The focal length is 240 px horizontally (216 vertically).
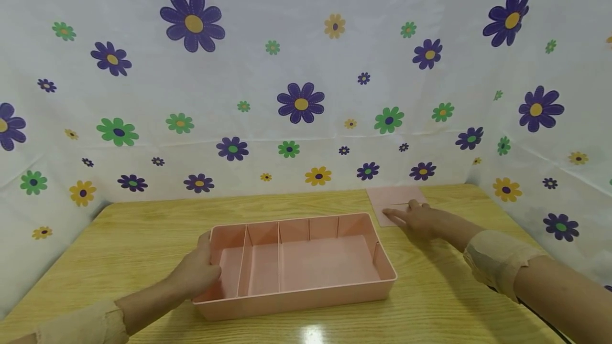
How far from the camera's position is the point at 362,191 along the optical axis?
26.34 inches

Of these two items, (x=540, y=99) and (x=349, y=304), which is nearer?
(x=349, y=304)

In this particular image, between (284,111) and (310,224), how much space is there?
0.885ft

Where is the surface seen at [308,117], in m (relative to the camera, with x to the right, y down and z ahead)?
(-0.016, -0.131, 0.531)

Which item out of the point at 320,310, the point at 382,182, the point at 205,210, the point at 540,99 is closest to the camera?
the point at 320,310

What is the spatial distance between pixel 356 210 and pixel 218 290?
352 millimetres

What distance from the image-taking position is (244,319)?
396 millimetres

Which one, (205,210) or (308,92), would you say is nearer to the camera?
(308,92)

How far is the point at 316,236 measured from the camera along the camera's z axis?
52.6 cm

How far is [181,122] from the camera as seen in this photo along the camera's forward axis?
1.676 ft

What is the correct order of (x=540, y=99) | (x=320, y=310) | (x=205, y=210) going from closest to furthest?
(x=320, y=310) → (x=540, y=99) → (x=205, y=210)

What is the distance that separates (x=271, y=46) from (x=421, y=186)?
1.732 ft

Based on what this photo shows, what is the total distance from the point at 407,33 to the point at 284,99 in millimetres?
270

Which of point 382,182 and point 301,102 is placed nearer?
point 301,102

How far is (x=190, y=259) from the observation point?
38.1 cm

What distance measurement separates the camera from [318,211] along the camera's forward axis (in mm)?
607

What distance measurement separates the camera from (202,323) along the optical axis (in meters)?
0.389

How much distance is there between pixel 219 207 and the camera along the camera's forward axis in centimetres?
61.3

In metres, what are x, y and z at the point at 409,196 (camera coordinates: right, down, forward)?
(0.252, 0.074, 0.660)

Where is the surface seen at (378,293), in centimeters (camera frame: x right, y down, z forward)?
(10.9, 23.7, 42.7)

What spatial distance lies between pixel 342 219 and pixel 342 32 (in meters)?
0.395

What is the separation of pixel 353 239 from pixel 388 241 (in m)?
0.078

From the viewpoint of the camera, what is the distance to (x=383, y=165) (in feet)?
2.105
